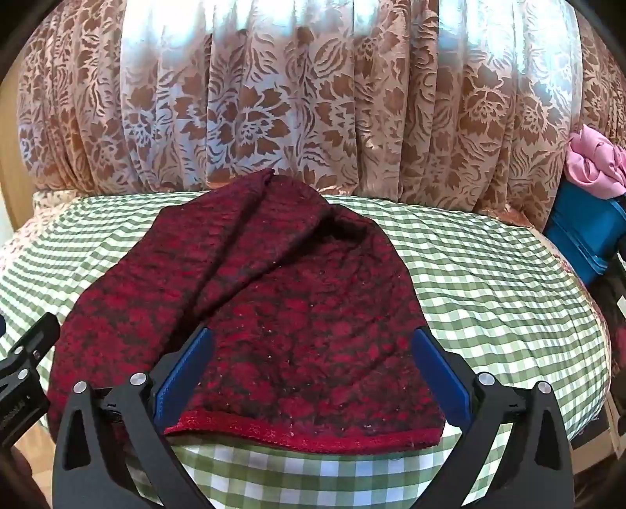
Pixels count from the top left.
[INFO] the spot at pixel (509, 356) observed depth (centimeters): 21.2
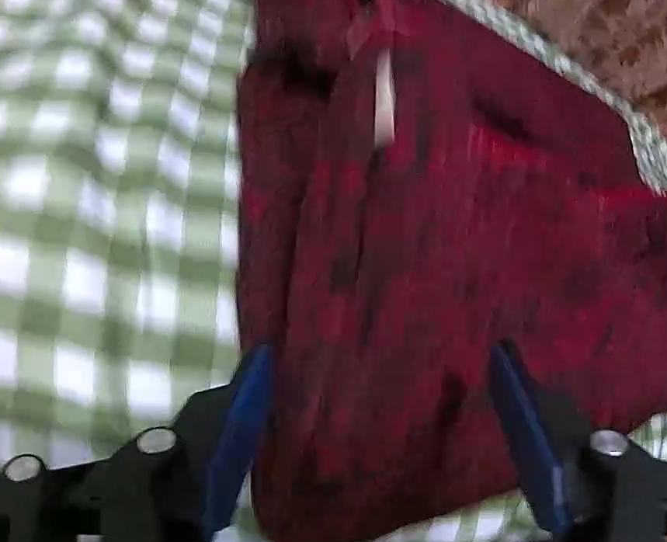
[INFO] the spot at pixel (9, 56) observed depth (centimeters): 16.3
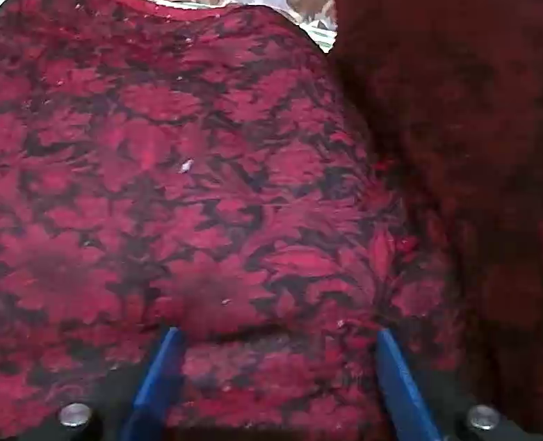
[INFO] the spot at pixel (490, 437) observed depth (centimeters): 6.5
